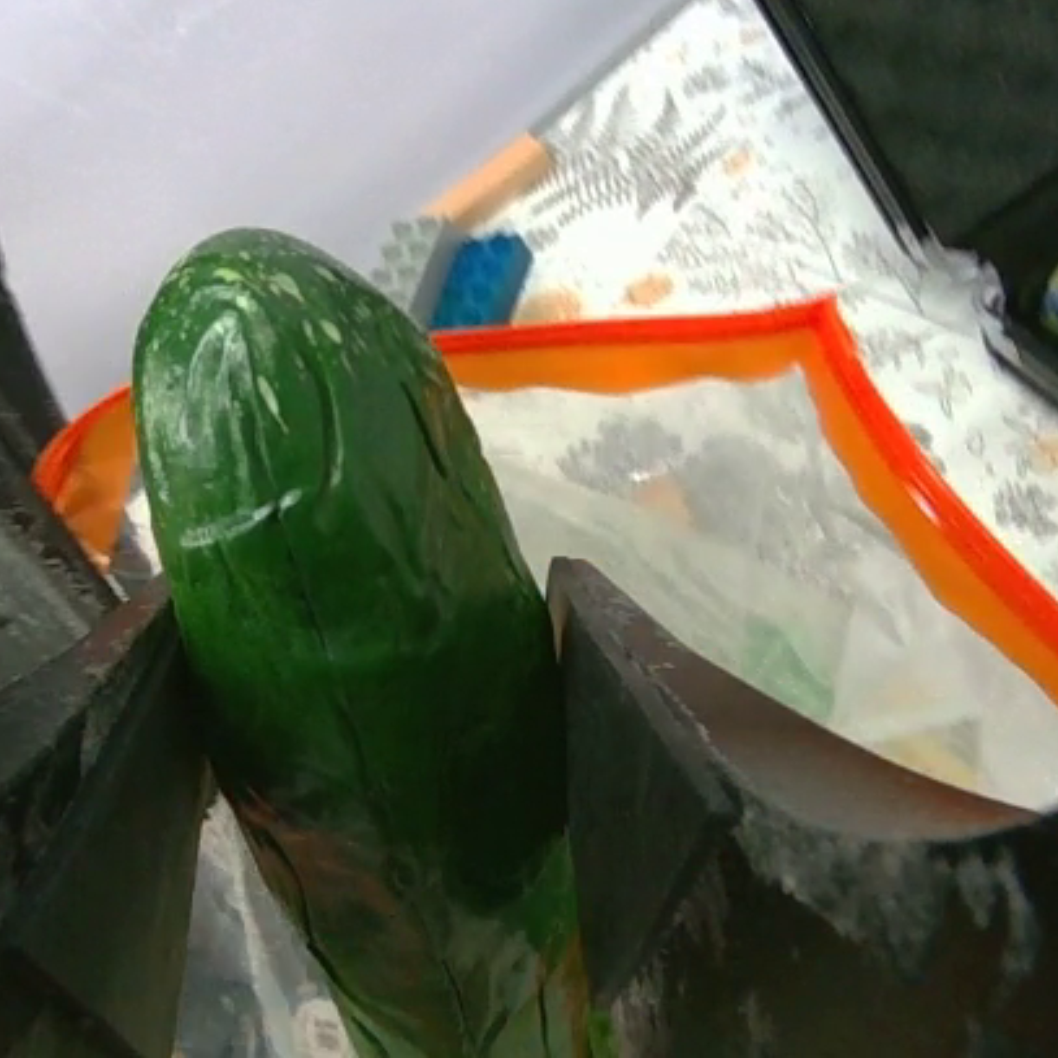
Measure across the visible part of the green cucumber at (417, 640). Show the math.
Actual size ≈ 3.9 cm
Edges: (203, 698), (545, 606)
Size in the image = √((545 - 203)² + (698 - 606)²) = 354 px
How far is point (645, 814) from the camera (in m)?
0.088
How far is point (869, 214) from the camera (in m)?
0.469
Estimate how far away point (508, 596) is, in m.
0.121
